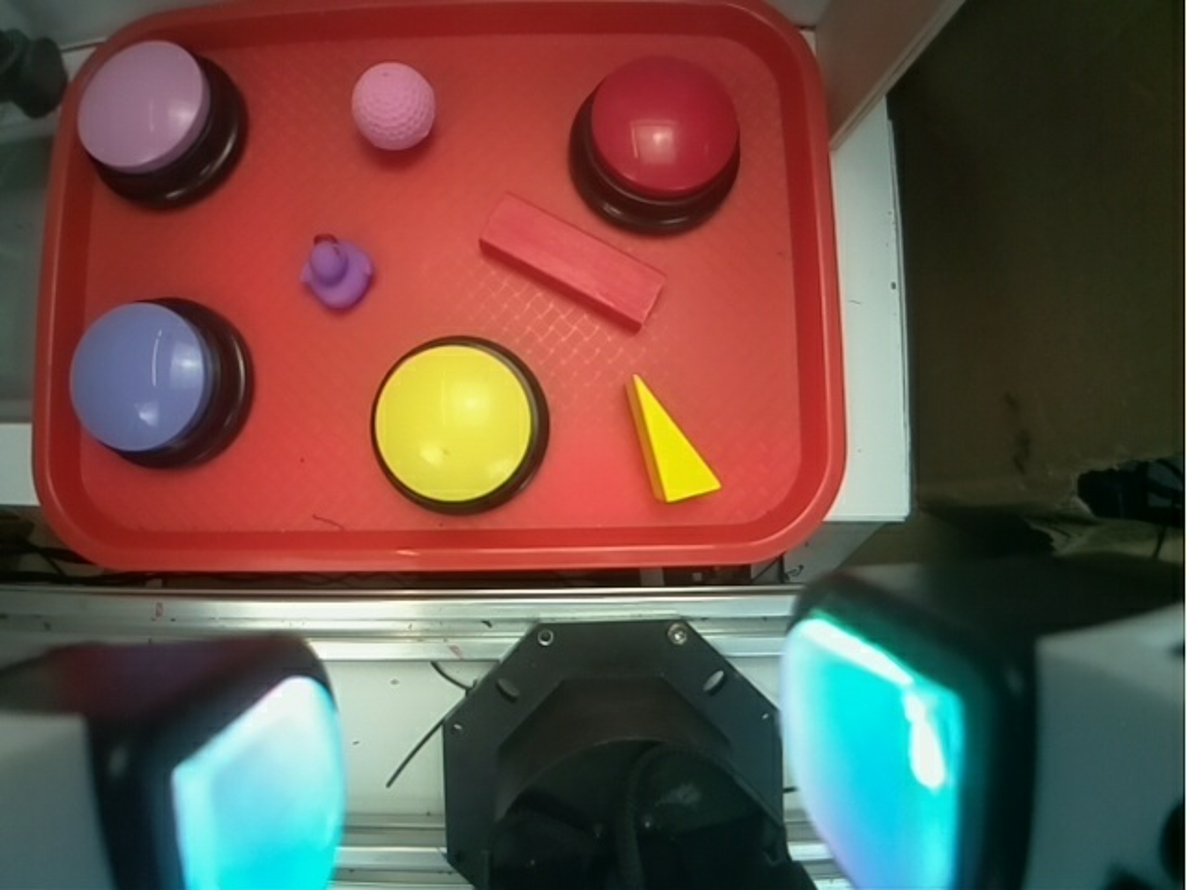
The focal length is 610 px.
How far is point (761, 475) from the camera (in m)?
0.31
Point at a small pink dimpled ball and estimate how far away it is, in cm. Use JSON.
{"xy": [392, 104], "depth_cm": 27.8}
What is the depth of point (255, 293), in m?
0.30
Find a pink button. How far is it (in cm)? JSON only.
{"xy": [154, 117], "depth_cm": 27.7}
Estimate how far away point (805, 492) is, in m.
0.30
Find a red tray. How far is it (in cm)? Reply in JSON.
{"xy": [779, 481], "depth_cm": 30.8}
